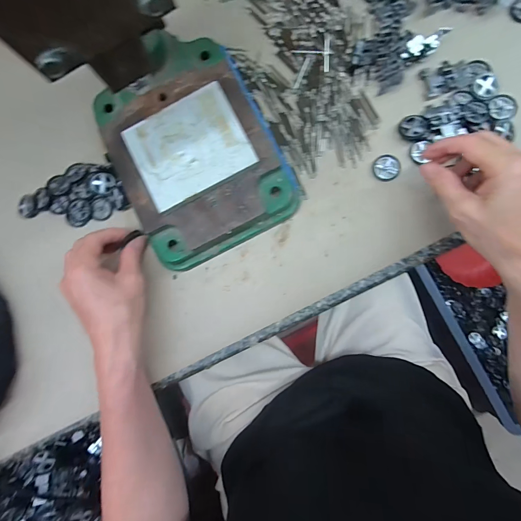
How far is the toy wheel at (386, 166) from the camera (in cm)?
33.1
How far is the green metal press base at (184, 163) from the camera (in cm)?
33.0
